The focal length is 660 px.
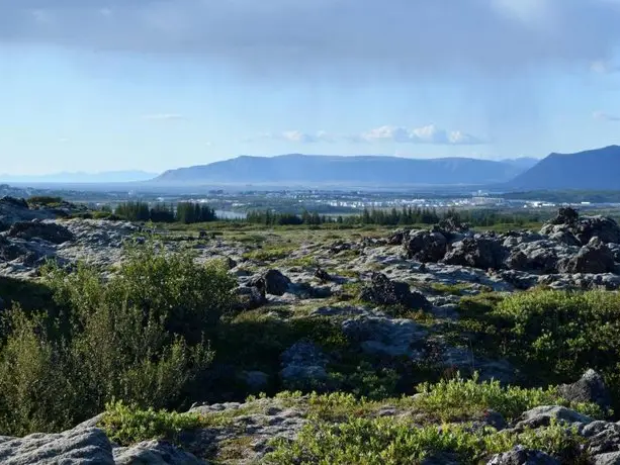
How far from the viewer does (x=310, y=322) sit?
33.9m

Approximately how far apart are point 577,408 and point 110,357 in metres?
13.5

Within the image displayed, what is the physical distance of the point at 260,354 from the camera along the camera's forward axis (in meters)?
31.3

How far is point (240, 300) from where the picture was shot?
123 feet

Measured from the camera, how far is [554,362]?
30.9m

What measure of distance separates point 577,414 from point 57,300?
24.5 m

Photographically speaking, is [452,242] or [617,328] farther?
[452,242]

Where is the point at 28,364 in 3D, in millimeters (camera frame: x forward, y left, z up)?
(17980, 7616, -3577)

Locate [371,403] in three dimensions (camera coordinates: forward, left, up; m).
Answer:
(18.52, -1.73, -4.80)

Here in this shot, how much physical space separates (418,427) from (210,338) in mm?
17634

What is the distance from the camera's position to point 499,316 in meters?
34.5

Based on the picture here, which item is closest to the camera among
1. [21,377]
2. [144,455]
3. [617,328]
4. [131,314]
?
[144,455]

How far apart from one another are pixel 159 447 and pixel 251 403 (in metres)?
6.92

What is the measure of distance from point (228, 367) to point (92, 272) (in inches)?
322

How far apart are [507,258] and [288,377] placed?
28167 mm

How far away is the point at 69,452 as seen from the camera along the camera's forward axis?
1095cm

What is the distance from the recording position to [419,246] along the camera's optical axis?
54.7m

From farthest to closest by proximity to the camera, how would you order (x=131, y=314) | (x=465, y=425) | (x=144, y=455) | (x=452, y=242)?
1. (x=452, y=242)
2. (x=131, y=314)
3. (x=465, y=425)
4. (x=144, y=455)

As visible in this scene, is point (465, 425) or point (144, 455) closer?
point (144, 455)

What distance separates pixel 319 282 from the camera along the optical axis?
43.3 metres

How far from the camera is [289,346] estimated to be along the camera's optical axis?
104 feet

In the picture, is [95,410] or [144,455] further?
[95,410]

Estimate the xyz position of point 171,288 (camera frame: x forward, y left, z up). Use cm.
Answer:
(3083, 645, -261)
